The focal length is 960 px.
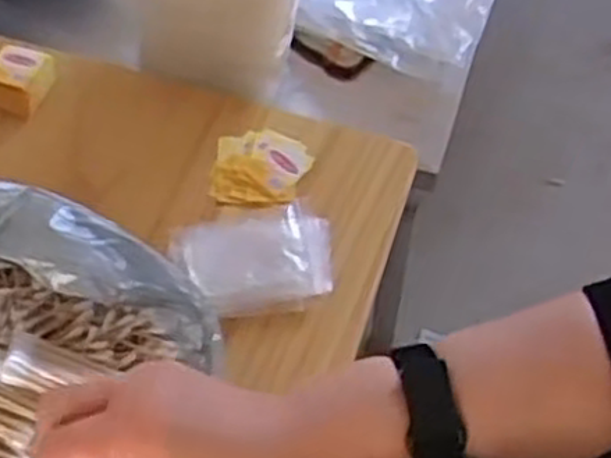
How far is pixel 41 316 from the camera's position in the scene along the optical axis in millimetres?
630

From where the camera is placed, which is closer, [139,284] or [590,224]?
[139,284]

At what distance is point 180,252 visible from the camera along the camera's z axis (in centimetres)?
75.2

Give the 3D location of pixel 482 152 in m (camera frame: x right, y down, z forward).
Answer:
(0.268, -0.116, 1.448)

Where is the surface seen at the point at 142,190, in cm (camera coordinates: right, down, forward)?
(-13.6, -3.2, 81.2)

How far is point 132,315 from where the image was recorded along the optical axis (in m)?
0.633

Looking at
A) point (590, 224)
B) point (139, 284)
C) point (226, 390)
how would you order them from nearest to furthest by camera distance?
1. point (226, 390)
2. point (139, 284)
3. point (590, 224)

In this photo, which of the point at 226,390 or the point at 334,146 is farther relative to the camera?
the point at 334,146

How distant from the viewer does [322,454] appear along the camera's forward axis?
452 millimetres

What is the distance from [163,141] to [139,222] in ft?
0.232

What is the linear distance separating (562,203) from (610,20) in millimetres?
372

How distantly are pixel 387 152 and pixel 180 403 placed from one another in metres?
0.409

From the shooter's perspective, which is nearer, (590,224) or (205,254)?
(205,254)

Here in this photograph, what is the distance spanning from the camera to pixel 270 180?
0.786 m

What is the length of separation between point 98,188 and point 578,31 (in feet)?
3.360

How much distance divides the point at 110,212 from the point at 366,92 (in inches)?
10.49

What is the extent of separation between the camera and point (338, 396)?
1.530ft

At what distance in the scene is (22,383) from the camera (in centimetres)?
55.8

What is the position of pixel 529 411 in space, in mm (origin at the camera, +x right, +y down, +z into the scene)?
(107, 87, 453)

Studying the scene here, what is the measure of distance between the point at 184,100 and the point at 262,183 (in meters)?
0.109

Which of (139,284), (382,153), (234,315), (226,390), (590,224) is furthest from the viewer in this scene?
(590,224)

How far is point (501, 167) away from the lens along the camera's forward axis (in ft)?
4.717

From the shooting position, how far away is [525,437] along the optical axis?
1.492 ft
